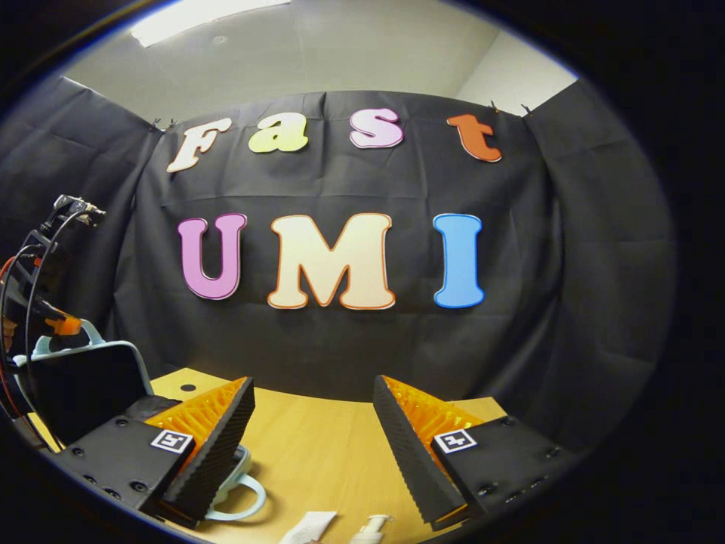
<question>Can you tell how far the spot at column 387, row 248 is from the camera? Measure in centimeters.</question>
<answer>70.9 cm.</answer>
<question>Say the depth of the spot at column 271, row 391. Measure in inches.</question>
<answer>26.0 in.</answer>
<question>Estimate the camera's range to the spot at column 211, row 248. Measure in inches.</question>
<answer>27.3 in.</answer>
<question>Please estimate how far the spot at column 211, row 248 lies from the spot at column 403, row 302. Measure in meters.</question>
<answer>0.651 m.</answer>
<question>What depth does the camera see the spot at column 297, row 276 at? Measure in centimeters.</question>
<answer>69.1 cm.</answer>
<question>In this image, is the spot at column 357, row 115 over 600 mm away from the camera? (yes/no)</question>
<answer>Yes.</answer>
